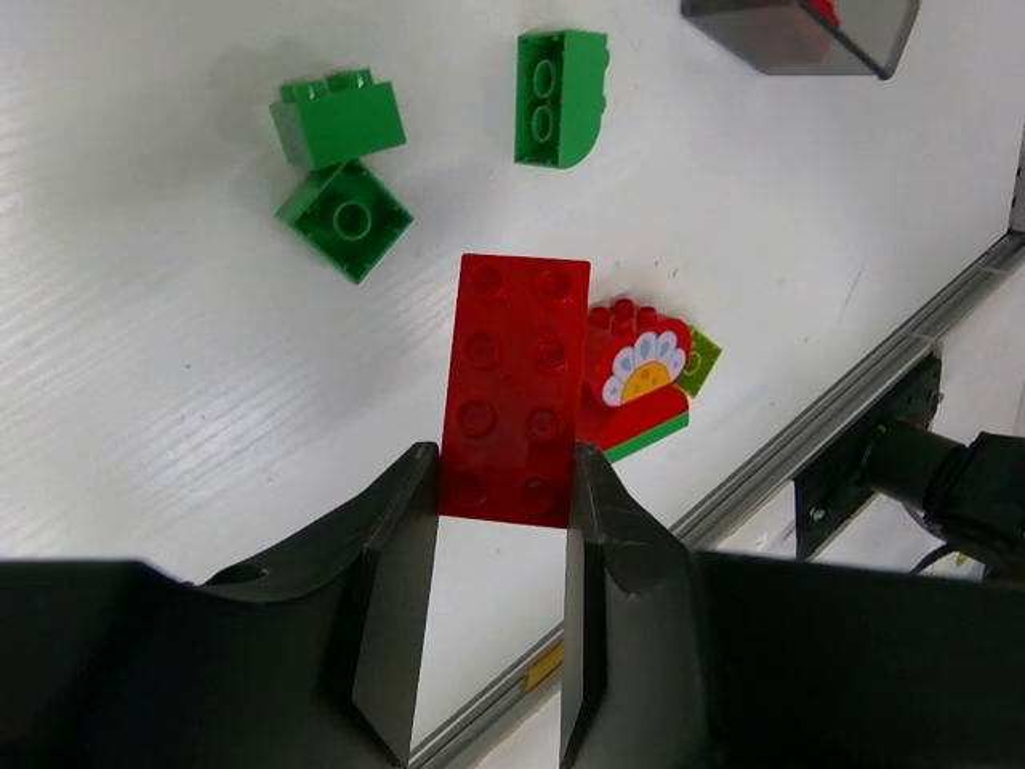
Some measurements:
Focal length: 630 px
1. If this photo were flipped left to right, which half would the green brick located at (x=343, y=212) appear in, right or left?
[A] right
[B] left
A
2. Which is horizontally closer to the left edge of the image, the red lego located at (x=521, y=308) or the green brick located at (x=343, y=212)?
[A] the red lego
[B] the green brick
B
